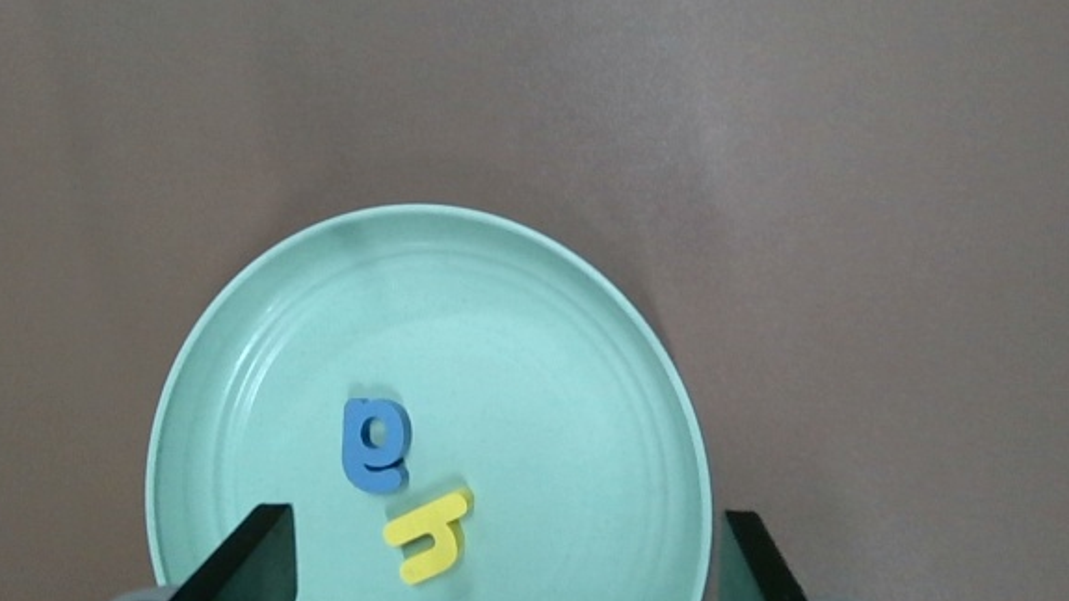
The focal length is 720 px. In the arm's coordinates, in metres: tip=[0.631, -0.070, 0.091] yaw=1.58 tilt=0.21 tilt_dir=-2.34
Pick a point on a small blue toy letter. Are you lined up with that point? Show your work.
Small blue toy letter: at (372, 467)
Where the gripper would land: (565, 463)
Error right in the image ≈ -0.070 m
Error up in the image ≈ -0.001 m
Image right, in the arm's axes = (cos(yaw), sin(yaw)) = (cos(1.58), sin(1.58)) = (-0.009, 1.000)
Image up, in the arm's axes = (-sin(yaw), cos(yaw)) = (-1.000, -0.009)
Move = error right × image right + error up × image up = -0.070 × (-0.009, 1.000) + (-0.001) × (-1.000, -0.009) = (0.002, -0.070) m
Goal = tip + move = (0.631, -0.070) + (0.002, -0.070) = (0.633, -0.140) m
Length of the move = √(0.002² + (-0.070)²) = 0.070 m
Lined up (within 0.02 m)? 0.070 ≥ 0.02, so no
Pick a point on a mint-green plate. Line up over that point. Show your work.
Mint-green plate: at (541, 393)
Where the gripper would land: (565, 463)
Error right in the image ≈ -0.008 m
Error up in the image ≈ 0.025 m
Image right, in the arm's axes = (cos(yaw), sin(yaw)) = (cos(1.58), sin(1.58)) = (-0.009, 1.000)
Image up, in the arm's axes = (-sin(yaw), cos(yaw)) = (-1.000, -0.009)
Move = error right × image right + error up × image up = -0.008 × (-0.009, 1.000) + 0.025 × (-1.000, -0.009) = (-0.025, -0.008) m
Goal = tip + move = (0.631, -0.070) + (-0.025, -0.008) = (0.606, -0.078) m
Length of the move = √((-0.025)² + (-0.008)²) = 0.026 m
Lined up to begin with (within 0.02 m)? 0.026 ≥ 0.02, so no
